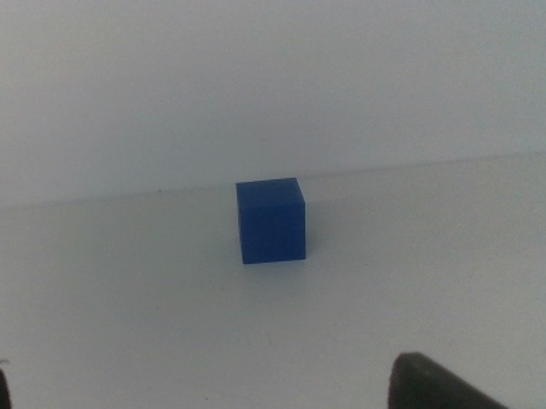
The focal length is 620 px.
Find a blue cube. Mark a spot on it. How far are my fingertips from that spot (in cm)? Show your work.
Where the fingertips would meet: at (205, 398), depth ≈ 11.9 cm
Blue cube: at (268, 199), depth ≈ 49.2 cm
Ahead = object depth - fingertip depth = 49.2 - 11.9 = 37.3 cm
Right of the fingertips ≈ 6.2 cm
Down from the fingertips ≈ -6.9 cm
Distance = √(ahead² + right² + down²) = √(37.3² + 6.2² + (-6.9)²) = 38.4 cm
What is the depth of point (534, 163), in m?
0.61
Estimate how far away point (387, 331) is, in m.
0.42
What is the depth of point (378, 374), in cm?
38.7
